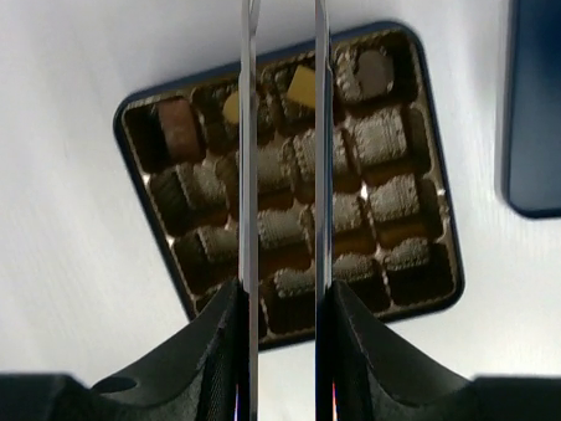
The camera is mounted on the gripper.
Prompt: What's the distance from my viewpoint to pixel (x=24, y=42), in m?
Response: About 0.330 m

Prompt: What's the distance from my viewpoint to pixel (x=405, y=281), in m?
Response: About 0.338 m

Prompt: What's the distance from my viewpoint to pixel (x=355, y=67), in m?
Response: About 0.306 m

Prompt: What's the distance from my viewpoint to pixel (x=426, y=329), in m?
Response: About 0.381 m

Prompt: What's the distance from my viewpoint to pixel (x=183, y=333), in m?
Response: About 0.099 m

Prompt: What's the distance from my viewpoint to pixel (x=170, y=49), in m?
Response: About 0.326 m

